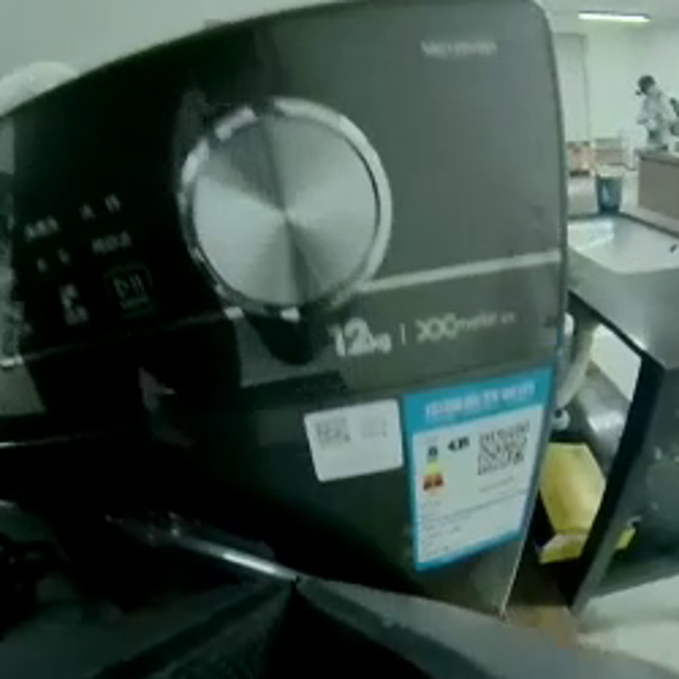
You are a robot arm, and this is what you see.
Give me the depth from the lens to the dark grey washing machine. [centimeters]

around 14.7 centimetres

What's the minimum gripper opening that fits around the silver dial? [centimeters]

around 6.1 centimetres

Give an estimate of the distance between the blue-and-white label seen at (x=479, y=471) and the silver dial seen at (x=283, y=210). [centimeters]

around 14.7 centimetres

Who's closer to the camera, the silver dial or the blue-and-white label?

the silver dial

